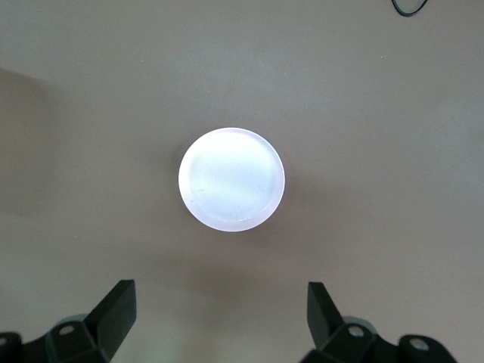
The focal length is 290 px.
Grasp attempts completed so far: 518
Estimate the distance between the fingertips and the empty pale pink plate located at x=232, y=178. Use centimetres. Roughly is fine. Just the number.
37
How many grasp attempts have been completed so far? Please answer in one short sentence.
A total of 518 grasp attempts have been completed so far.
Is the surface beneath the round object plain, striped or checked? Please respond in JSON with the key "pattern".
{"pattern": "plain"}
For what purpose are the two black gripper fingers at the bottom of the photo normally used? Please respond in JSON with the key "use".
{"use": "grasping and holding objects"}
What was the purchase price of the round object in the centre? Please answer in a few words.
The photo cannot show this.
